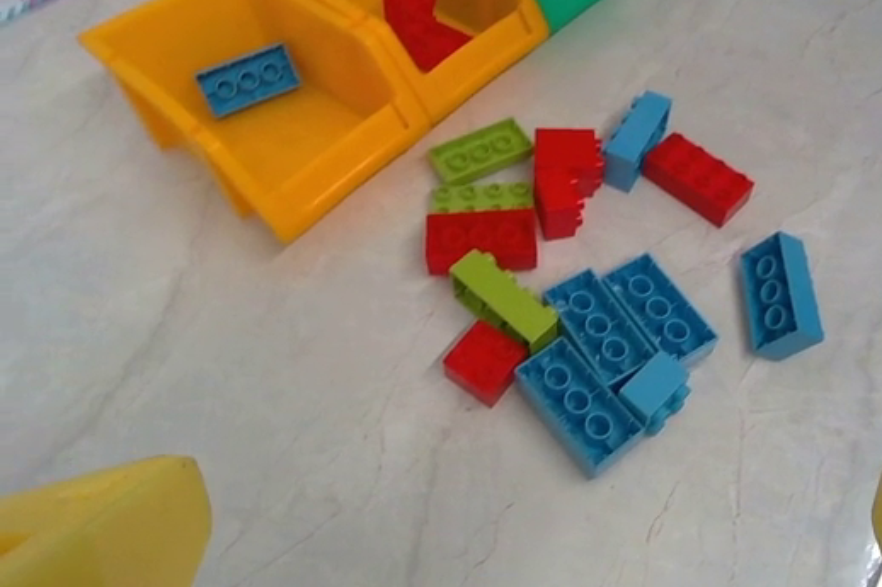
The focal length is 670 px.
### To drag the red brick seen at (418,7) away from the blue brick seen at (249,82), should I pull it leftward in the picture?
No

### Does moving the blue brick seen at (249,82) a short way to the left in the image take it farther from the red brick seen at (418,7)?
Yes

